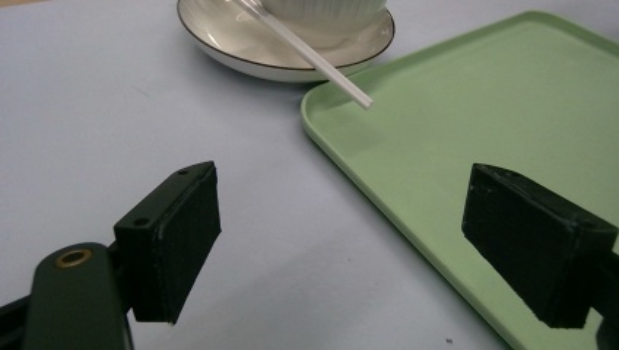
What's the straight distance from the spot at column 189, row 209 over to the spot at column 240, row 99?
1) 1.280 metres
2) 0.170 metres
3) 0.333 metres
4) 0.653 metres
2) 0.170 metres
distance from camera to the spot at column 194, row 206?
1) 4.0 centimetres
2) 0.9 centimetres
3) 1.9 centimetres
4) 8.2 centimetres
4) 8.2 centimetres
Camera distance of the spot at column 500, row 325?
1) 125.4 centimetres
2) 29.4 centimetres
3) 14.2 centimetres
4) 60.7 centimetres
3) 14.2 centimetres
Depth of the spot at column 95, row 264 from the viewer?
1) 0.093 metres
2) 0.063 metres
2) 0.063 metres
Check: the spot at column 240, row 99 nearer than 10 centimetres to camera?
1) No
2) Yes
1) No
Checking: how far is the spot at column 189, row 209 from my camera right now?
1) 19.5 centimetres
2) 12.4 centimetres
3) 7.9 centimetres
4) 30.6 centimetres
3) 7.9 centimetres
